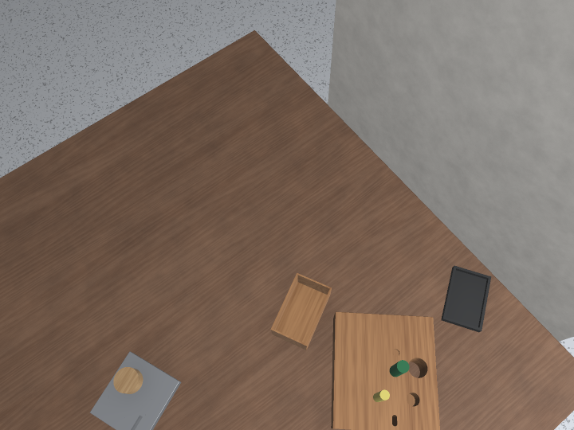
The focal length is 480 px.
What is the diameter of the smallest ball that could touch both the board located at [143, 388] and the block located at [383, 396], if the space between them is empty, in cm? 24 centimeters
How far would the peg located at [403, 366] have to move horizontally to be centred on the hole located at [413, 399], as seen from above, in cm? 5 centimeters
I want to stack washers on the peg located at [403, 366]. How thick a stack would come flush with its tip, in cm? 6 centimeters
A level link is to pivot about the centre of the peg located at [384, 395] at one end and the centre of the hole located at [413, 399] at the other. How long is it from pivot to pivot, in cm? 5 centimeters
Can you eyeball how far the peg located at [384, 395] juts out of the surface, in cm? 7 centimeters
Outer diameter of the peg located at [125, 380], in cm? 4 centimeters
